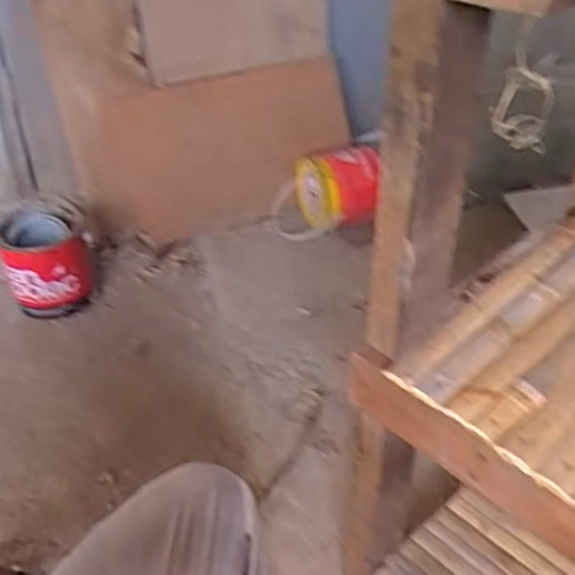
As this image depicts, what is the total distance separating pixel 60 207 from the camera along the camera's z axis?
1600 mm

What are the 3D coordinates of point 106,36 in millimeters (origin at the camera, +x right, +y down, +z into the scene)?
(-333, -463, 1324)

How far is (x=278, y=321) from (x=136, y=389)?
270 mm

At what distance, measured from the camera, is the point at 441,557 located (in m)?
0.83

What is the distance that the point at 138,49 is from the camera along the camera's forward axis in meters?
1.37

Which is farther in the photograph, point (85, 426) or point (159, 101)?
point (159, 101)

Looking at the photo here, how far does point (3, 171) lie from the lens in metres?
1.57

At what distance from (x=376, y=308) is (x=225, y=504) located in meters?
0.23

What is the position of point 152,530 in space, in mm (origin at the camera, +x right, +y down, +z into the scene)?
(-117, 209, 609)

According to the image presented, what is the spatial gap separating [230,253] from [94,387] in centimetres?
39.2

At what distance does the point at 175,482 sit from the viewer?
2.121 ft

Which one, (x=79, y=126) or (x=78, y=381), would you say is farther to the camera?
(x=79, y=126)

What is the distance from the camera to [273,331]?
122.8 centimetres

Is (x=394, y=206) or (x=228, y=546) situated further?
(x=228, y=546)

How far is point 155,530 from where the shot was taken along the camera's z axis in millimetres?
609

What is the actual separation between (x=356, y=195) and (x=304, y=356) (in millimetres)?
410

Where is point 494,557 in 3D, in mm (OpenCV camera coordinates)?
(242, 316, 821)

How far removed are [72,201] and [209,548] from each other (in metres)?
1.14

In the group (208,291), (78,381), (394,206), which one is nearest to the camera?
(394,206)

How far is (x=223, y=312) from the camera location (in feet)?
4.24

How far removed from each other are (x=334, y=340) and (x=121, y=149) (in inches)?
24.82

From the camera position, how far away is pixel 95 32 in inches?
51.97

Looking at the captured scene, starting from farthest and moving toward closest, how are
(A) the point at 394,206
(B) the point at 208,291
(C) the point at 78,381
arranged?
(B) the point at 208,291
(C) the point at 78,381
(A) the point at 394,206
